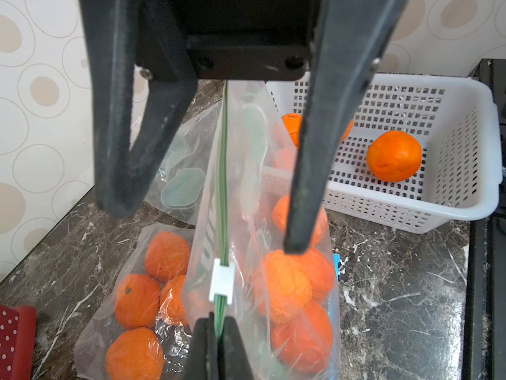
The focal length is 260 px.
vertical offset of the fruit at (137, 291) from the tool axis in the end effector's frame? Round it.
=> down: 21 cm
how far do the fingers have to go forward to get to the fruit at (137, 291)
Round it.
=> 20 cm
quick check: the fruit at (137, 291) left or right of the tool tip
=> left
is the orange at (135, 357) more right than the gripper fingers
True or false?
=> false
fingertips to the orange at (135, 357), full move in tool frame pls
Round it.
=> left: 10 cm; down: 24 cm; forward: 13 cm
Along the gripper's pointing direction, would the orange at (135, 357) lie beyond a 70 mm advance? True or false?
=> true
